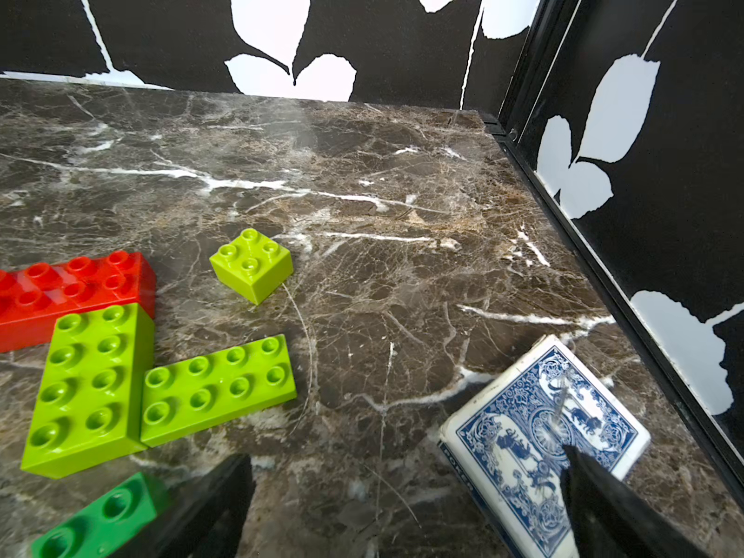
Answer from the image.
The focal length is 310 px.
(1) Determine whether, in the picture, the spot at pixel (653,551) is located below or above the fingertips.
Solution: Below.
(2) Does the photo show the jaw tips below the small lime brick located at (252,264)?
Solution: Yes.
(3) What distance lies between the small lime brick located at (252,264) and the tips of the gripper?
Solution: 14.0 centimetres.
